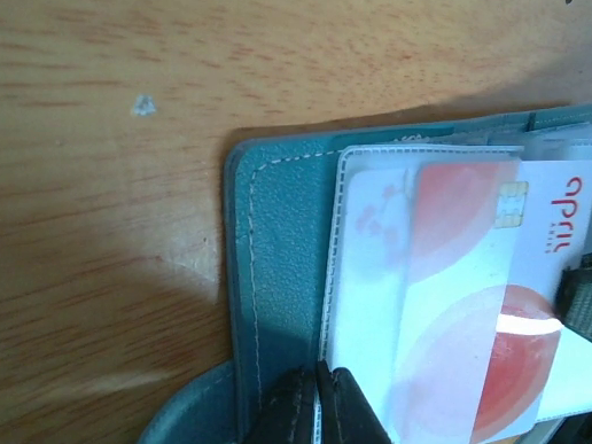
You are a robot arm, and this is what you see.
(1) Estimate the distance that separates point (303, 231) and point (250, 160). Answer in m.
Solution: ~0.018 metres.
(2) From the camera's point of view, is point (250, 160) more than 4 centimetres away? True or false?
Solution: True.
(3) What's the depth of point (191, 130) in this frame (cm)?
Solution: ~6.7 centimetres.
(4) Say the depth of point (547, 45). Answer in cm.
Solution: ~13.5 centimetres.
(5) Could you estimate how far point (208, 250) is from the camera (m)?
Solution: ~0.075 metres.
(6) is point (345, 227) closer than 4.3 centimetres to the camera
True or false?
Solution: False.
